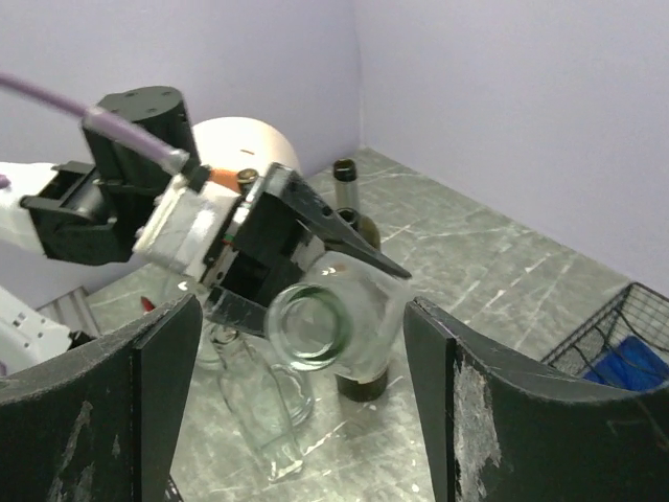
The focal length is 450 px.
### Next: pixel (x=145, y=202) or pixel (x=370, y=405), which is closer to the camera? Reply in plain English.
Pixel (x=145, y=202) and pixel (x=370, y=405) differ in depth, and the closer of them is pixel (x=145, y=202).

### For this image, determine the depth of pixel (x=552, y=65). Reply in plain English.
In camera coordinates, pixel (x=552, y=65) has a depth of 26.4 inches.

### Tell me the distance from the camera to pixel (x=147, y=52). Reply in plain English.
From the look of it, pixel (x=147, y=52) is 28.6 inches from the camera.

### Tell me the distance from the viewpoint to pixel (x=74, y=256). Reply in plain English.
From the viewpoint of this photo, pixel (x=74, y=256) is 13.9 inches away.

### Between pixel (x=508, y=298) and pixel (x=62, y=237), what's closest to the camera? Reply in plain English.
Between pixel (x=508, y=298) and pixel (x=62, y=237), the one that comes first in depth is pixel (x=62, y=237).

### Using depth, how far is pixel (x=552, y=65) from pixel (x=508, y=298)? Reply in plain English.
The segment joining pixel (x=552, y=65) and pixel (x=508, y=298) has a length of 13.9 inches.

